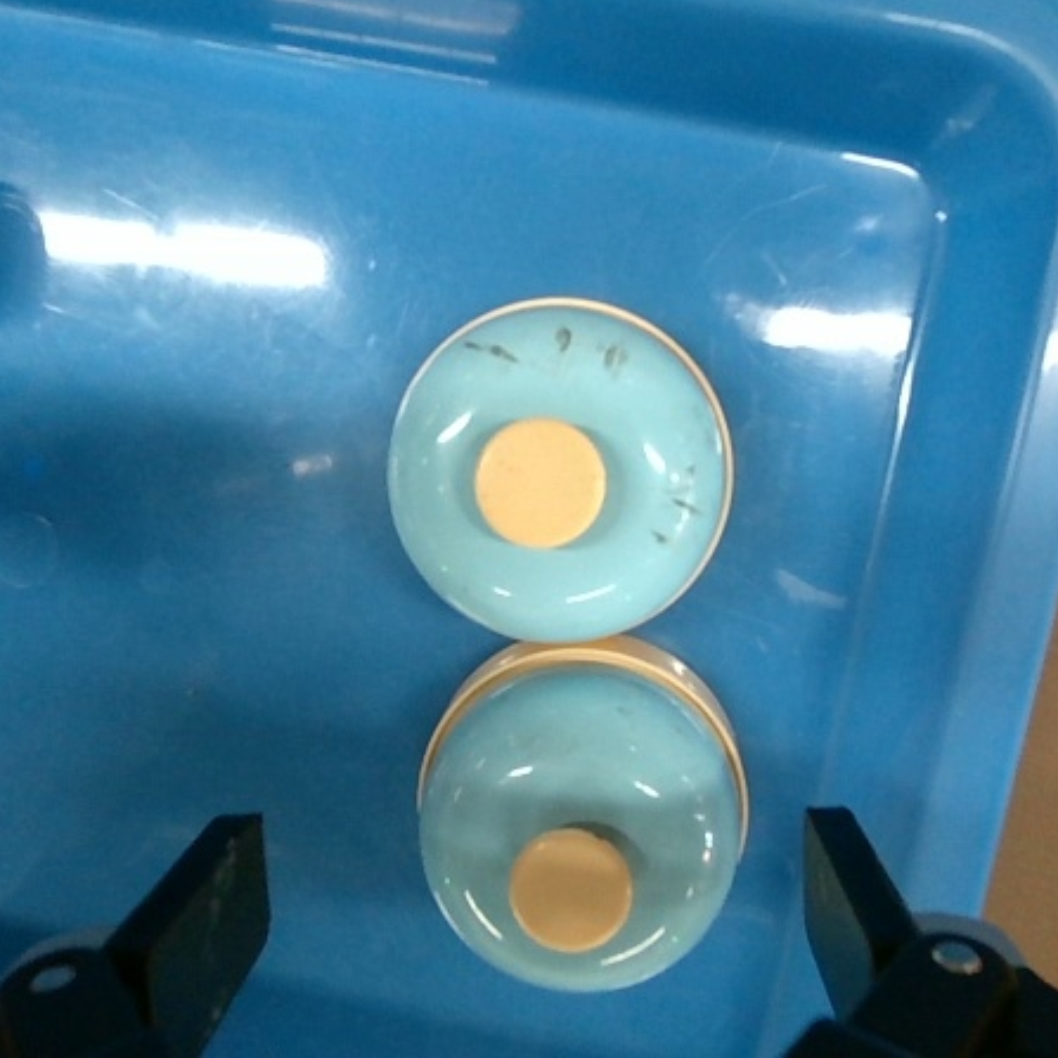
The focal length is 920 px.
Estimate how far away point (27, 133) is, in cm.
18.1
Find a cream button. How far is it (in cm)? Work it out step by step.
Location: (538, 476)
Endpoints: (540, 417), (540, 547)
Span in the image = 547 - 417 = 130 px
Physical span: about 2.0 cm
Distance = focal length * physical span / span in the image = 920 * 2.0 / 130 = 14.2 cm
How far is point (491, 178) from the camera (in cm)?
17.7
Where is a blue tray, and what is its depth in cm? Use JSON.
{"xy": [244, 157], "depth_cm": 17.9}
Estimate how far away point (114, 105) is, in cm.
17.9
